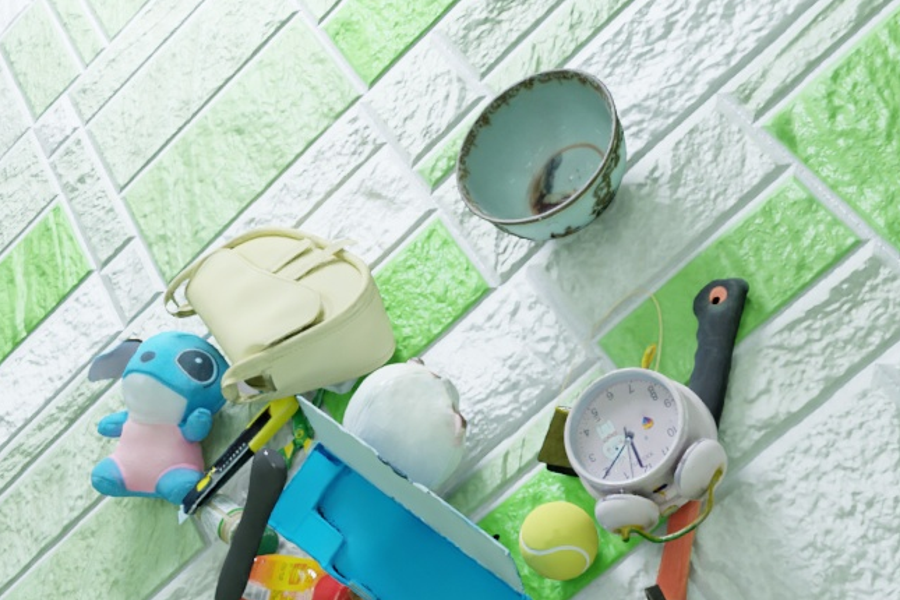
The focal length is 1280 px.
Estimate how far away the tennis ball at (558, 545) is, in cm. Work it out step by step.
Edge pixels: (518, 541), (599, 541)
Actual size: about 6.7 cm
Size in the image = 599 - 518 = 81 px
Depth = focal length * actual size / size in the image = 1280 * 6.7 / 81 = 105.9 cm
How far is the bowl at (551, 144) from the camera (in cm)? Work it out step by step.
Edge pixels: (541, 72), (540, 240)
Actual size: about 15.5 cm
Size in the image = sqrt((541 - 540)^2 + (240 - 72)^2) = 168 px
Depth = focal length * actual size / size in the image = 1280 * 15.5 / 168 = 118.1 cm
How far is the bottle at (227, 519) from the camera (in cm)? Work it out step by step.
Edge pixels: (195, 512), (278, 550)
Actual size: about 9.2 cm
Size in the image = sqrt((278 - 195)^2 + (550 - 512)^2) = 91 px
Depth = focal length * actual size / size in the image = 1280 * 9.2 / 91 = 129.4 cm
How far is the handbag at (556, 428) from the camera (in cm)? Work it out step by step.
Edge pixels: (662, 313), (545, 467)
Actual size: about 16.8 cm
Size in the image = sqrt((662 - 545)^2 + (467 - 313)^2) = 193 px
Depth = focal length * actual size / size in the image = 1280 * 16.8 / 193 = 111.4 cm
